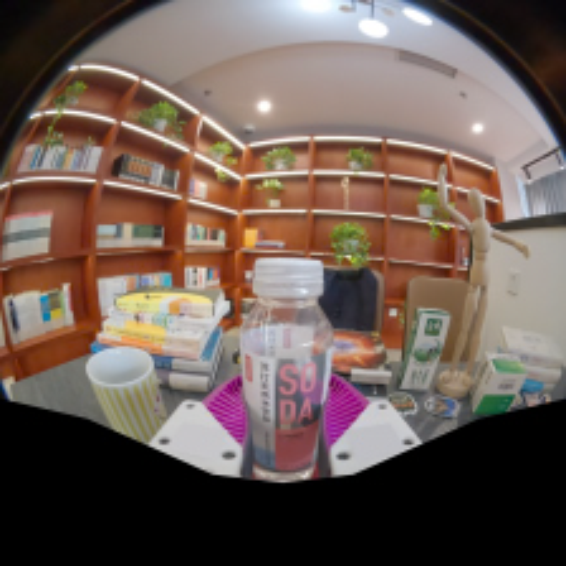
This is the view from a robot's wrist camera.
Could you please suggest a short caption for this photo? Tabletop items before wooden bookshelves
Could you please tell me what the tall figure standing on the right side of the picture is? A wooden mannequin figure
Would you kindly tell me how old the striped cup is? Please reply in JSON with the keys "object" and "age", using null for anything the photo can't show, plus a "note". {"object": "striped cup", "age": null, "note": "The cup's age can't be told from the photo."}
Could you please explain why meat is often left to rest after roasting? Resting lets the juices settle back through the meat, so less is lost when it is carved.
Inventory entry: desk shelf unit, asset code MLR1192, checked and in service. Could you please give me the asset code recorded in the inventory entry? MLR1192
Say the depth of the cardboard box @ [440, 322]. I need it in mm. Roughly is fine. Around 258 mm.
